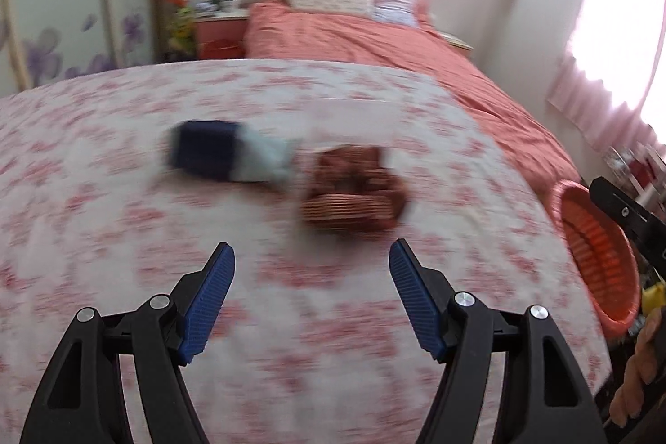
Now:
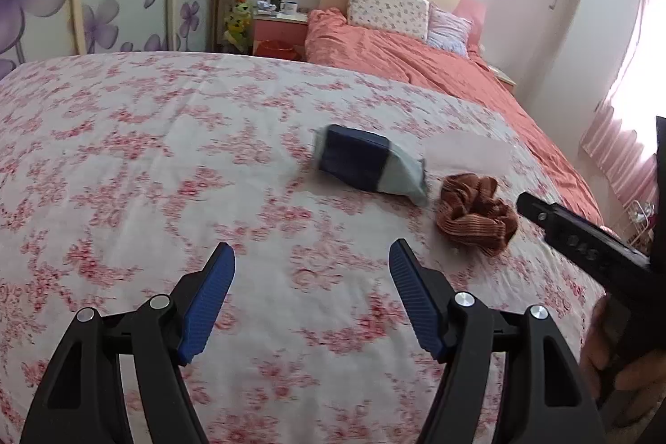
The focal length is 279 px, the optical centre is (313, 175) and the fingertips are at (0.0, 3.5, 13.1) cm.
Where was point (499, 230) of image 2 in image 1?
[380, 209]
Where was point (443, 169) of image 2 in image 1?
[325, 144]
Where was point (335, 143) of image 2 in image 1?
[188, 139]
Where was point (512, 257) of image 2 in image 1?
[416, 237]
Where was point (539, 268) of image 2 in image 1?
[462, 246]
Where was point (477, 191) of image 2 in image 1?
[355, 164]
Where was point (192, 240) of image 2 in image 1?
[70, 249]
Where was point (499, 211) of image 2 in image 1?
[381, 185]
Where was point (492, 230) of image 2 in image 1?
[366, 209]
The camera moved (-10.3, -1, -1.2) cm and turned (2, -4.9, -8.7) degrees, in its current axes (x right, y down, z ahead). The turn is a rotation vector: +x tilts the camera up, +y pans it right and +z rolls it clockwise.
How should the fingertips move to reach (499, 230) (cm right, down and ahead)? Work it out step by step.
Same point in image 1: (380, 209)
Lens distortion: too large to triangulate
Depth by eye ~ 19.2 cm
Right of the camera ~ 15.7 cm
Down from the camera ~ 4.7 cm
Offset = (right, down, depth) - fingertips = (15.7, 4.7, 19.2) - (0.0, 3.5, 13.1) = (15.7, 1.2, 6.1) cm
Between the fingers? no
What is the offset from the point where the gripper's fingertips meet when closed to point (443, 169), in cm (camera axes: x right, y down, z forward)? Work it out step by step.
Same point in image 1: (325, 144)
Lens distortion: too large to triangulate
Depth by eye ~ 28.4 cm
Right of the camera ~ 14.4 cm
Down from the camera ~ -0.6 cm
Offset = (right, down, depth) - fingertips = (14.4, -0.6, 28.4) - (0.0, 3.5, 13.1) = (14.4, -4.1, 15.3) cm
Between the fingers? no
